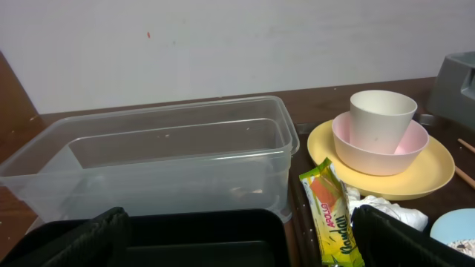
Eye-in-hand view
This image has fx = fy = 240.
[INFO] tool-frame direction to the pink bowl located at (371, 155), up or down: Down.
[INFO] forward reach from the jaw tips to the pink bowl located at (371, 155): 17.9 centimeters.
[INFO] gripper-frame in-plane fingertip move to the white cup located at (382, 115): 16.9 centimeters to the right, then 3.2 centimeters down.
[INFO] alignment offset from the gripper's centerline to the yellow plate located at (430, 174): 24.2 centimeters to the right, then 10.7 centimeters down.
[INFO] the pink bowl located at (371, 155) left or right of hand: Right.
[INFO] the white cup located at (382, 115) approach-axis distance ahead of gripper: 19.3 centimeters.
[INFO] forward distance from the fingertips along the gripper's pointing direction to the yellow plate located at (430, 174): 17.9 centimeters.
